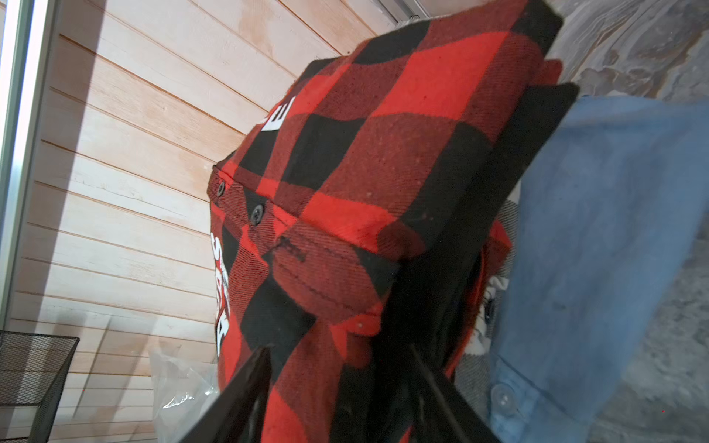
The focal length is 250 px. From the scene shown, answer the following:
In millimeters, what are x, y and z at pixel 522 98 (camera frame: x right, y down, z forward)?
(62, -38, 84)

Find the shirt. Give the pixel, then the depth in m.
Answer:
(383,153), 0.095 m

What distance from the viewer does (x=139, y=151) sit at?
38.3cm

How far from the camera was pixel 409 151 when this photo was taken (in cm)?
8.8

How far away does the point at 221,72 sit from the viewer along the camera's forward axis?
1.166ft

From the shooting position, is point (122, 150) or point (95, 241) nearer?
point (122, 150)

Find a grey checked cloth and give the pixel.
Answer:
(475, 368)

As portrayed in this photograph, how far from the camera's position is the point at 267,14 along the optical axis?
0.33 m

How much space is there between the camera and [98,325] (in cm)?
50.4

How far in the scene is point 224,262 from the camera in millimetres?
193

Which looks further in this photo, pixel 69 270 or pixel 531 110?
pixel 69 270

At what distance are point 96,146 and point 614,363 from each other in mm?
569

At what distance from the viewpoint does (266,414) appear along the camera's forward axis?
0.10 metres

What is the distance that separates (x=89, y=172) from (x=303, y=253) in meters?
0.47

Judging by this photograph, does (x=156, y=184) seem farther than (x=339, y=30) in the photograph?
Yes

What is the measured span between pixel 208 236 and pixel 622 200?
538mm

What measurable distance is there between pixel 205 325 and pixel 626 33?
0.74m

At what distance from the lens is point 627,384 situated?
4.02 inches

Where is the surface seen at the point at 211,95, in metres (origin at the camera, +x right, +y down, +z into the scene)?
(-0.191, -0.171, 0.367)
